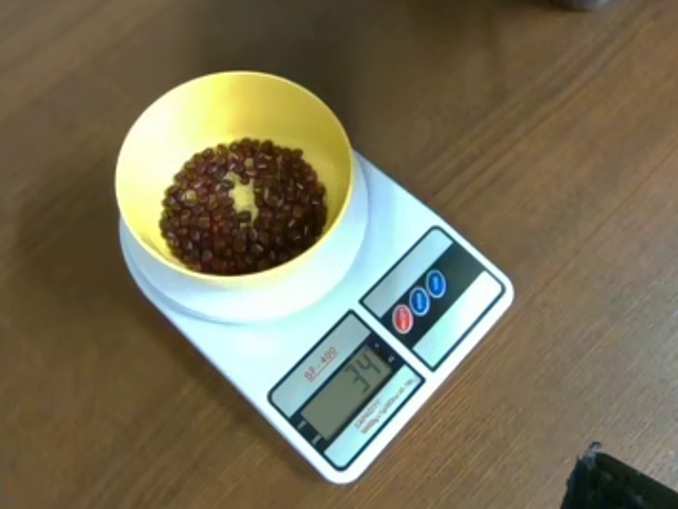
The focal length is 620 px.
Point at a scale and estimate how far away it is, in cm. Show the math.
Position in the image: (336, 366)
Endpoints: (219, 369), (401, 187)
Apparent size = √((401 − 219)² + (369 − 187)²) = 257 px
Real size ≈ 15.1 cm
Distance from the camera = focal length × real size ÷ apparent size = 620 × 15.1 ÷ 257 = 36.4 cm
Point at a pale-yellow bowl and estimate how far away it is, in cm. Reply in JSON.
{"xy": [239, 105], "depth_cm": 34.8}
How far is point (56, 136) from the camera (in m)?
0.424
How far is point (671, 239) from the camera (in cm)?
38.0
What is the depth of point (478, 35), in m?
0.451
